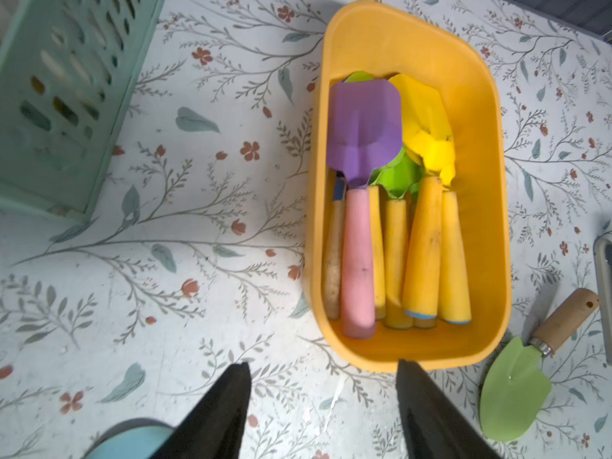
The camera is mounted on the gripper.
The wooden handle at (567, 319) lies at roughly twenty-six centimetres from the camera.
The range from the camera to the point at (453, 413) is seven centimetres.
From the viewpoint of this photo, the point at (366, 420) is twenty-one centimetres away.
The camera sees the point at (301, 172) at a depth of twenty-three centimetres.
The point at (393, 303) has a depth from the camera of twenty centimetres.
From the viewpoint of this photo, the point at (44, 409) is sixteen centimetres away.
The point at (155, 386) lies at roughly eighteen centimetres from the camera.
